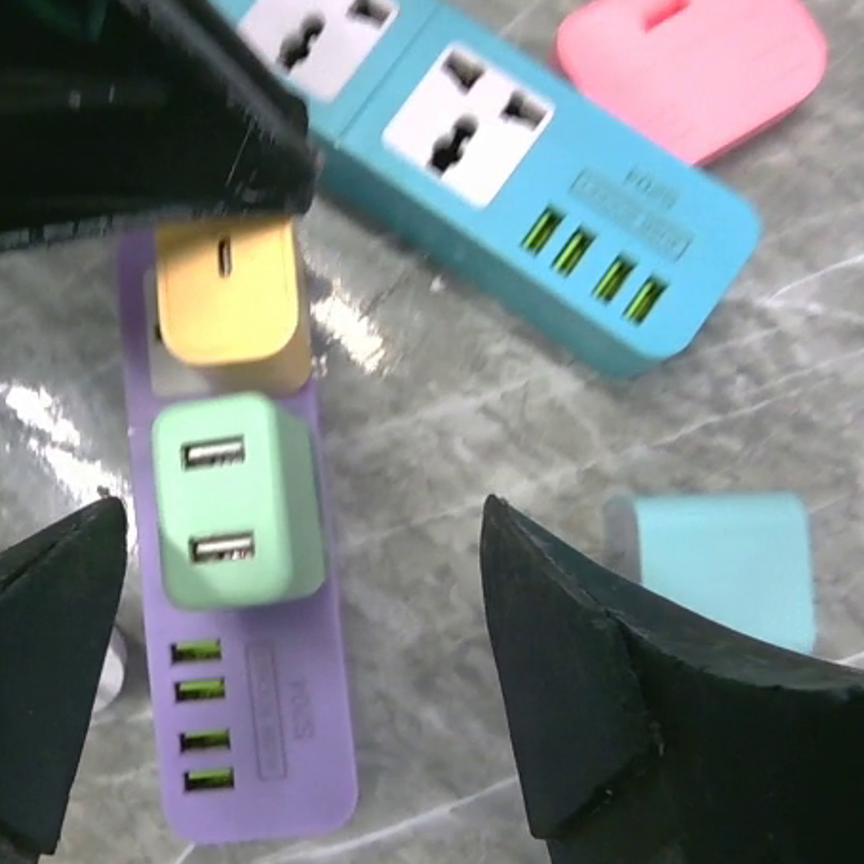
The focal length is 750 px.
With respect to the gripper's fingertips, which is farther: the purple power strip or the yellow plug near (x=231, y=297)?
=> the purple power strip
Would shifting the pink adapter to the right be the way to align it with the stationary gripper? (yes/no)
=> no
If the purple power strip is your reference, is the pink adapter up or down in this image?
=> up
